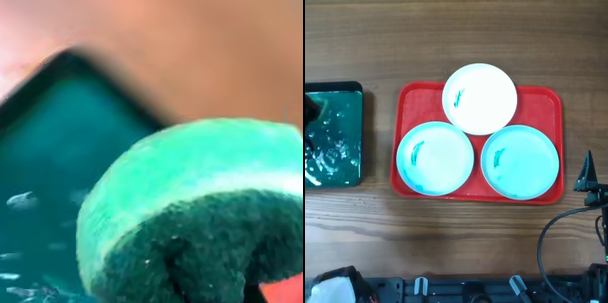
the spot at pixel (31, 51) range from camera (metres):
0.339
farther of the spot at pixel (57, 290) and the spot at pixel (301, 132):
spot at pixel (301, 132)
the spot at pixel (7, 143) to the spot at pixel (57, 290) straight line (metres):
0.125
